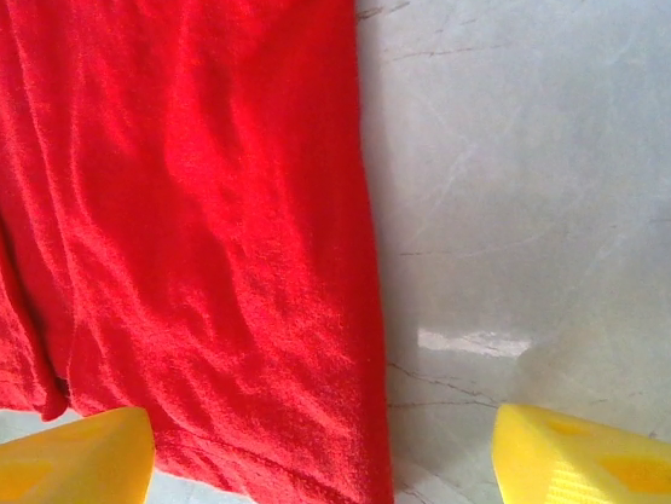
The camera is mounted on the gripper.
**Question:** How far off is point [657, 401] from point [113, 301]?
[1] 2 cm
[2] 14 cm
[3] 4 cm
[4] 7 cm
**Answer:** [2] 14 cm

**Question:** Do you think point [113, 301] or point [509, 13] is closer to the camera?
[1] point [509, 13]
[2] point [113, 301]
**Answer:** [1] point [509, 13]

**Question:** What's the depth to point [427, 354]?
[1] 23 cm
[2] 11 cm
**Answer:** [2] 11 cm

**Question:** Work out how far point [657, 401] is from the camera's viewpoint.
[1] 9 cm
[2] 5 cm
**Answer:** [1] 9 cm

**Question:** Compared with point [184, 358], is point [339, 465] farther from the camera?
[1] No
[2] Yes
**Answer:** [1] No

